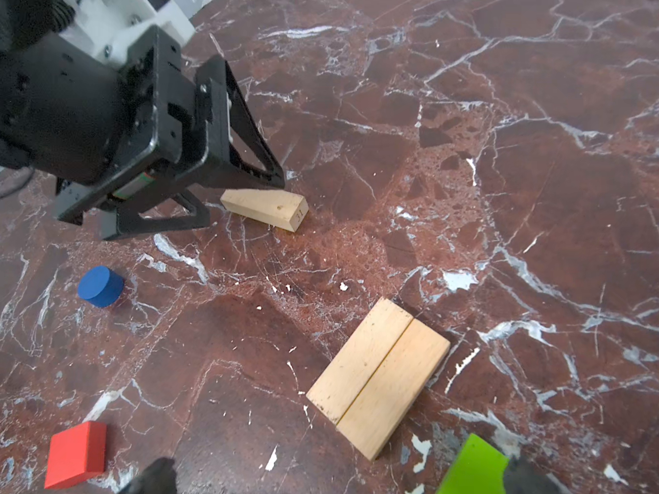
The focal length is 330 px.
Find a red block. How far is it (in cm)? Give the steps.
Position in the image: (76, 451)
Edge pixels: (49, 454), (104, 456)
Span in pixels = √((104 - 49)² + (456 - 454)²) = 55 px
True span ≈ 3.4 cm
Distance from the camera = focal length · true span / span in pixels = 330 · 3.4 / 55 = 20.4 cm
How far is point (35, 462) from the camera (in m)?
0.233
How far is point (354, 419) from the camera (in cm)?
18.3
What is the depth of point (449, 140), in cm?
27.7
